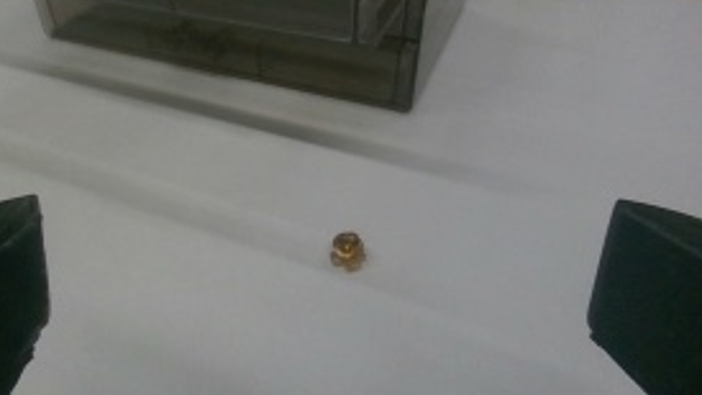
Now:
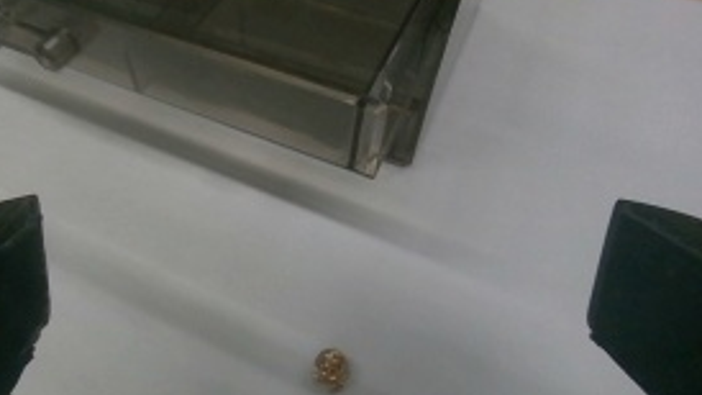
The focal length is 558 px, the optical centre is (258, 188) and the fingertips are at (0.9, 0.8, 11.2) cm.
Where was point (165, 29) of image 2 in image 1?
out of view
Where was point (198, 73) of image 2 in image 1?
out of view
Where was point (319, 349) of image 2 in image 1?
[335, 234]
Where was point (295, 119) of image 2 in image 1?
out of view
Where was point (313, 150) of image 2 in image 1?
[321, 26]
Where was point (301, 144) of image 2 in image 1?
[310, 26]
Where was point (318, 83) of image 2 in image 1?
out of view
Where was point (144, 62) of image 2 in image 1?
out of view
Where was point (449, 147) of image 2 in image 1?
[445, 99]
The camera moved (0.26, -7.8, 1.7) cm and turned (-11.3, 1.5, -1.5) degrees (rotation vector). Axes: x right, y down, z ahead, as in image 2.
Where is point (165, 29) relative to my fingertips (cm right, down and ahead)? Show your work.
Same point in image 1: out of view, so can't triangulate
Depth ≈ 14.9 cm
Right of the camera = (x - centre x) * depth / focal length = (165 - 258) * 14.9 / 558 = -2.5 cm
Down from the camera = (y - centre y) * depth / focal length = (29 - 188) * 14.9 / 558 = -4.2 cm
Offset = (right, down, depth) - fingertips = (-2.5, -4.2, 14.9) - (0.9, 0.8, 11.2) = (-3.4, -5.0, 3.7) cm
Is that point where the fingertips would close? no
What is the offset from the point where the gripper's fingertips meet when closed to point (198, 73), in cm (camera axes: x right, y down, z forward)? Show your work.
Same point in image 1: out of view, so can't triangulate
Depth ≈ 15.4 cm
Right of the camera = (x - centre x) * depth / focal length = (198 - 258) * 15.4 / 558 = -1.7 cm
Down from the camera = (y - centre y) * depth / focal length = (73 - 188) * 15.4 / 558 = -3.2 cm
Offset = (right, down, depth) - fingertips = (-1.7, -3.2, 15.4) - (0.9, 0.8, 11.2) = (-2.6, -4.0, 4.2) cm
Is that point where the fingertips would close? no
